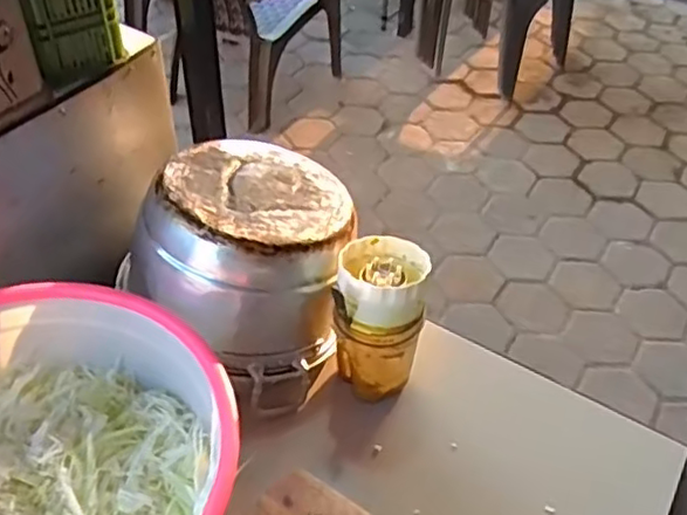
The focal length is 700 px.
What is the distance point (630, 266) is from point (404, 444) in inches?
70.53

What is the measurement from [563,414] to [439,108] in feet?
7.60

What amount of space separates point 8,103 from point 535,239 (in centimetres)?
195.8

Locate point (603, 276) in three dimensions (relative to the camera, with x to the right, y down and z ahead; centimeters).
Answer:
(83.1, 6.2, 224.1)

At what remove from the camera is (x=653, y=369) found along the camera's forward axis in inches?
76.84

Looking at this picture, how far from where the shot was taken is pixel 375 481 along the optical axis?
0.68 m

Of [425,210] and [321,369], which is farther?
[425,210]

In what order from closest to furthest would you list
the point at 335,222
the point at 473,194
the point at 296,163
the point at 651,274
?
the point at 335,222 < the point at 296,163 < the point at 651,274 < the point at 473,194

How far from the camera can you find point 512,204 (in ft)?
8.04

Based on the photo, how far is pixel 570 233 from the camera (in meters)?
2.37

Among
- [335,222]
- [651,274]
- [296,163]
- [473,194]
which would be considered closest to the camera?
[335,222]

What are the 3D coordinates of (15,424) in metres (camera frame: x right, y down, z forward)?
(-0.298, 0.152, 0.638)

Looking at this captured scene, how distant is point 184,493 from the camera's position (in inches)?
23.99

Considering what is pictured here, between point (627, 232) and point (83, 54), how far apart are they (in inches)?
82.29

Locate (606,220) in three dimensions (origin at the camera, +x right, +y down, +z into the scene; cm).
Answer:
(90.8, -12.7, 241.5)

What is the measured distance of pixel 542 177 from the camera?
100.56 inches

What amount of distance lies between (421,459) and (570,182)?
2.06 metres

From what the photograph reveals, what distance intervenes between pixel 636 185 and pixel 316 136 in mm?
1212

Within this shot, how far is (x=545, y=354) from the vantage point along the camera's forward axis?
1976 millimetres

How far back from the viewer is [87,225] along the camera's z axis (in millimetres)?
763

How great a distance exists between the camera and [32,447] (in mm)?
603

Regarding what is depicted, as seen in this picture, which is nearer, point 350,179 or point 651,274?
point 651,274
